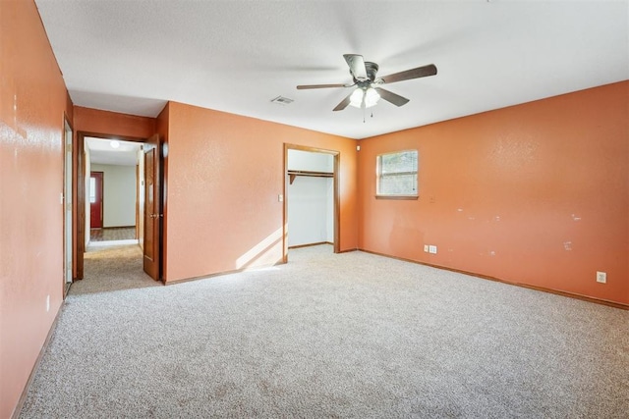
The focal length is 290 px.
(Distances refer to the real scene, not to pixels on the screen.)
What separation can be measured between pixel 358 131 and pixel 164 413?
4.95m

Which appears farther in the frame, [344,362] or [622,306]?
[622,306]

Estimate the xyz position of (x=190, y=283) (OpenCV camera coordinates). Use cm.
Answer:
(-166, 99, 390)

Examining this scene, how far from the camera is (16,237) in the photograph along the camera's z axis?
1567 mm

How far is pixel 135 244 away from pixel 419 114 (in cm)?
681

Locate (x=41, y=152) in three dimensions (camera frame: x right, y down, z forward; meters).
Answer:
(-1.99, -0.42, 2.13)

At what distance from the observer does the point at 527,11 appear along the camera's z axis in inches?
78.2

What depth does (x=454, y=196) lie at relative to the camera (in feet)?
15.0

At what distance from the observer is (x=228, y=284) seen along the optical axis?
3.88 meters

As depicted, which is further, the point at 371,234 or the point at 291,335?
the point at 371,234

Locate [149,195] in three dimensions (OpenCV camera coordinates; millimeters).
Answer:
(-2432, -203, 4309)

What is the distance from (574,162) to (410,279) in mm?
2396

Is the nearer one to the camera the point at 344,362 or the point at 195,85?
the point at 344,362

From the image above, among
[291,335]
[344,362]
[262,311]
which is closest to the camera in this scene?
[344,362]

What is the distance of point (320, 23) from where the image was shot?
212 cm

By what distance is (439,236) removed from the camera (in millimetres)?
4770

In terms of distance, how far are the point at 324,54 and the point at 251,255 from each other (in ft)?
10.3

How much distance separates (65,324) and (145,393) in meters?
1.54

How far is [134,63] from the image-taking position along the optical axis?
2.76 m

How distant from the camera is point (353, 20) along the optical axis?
2.09 metres

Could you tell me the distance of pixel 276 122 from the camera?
4.80 meters

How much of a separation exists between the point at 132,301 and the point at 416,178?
15.0ft

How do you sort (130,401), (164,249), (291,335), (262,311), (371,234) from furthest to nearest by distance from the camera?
1. (371,234)
2. (164,249)
3. (262,311)
4. (291,335)
5. (130,401)
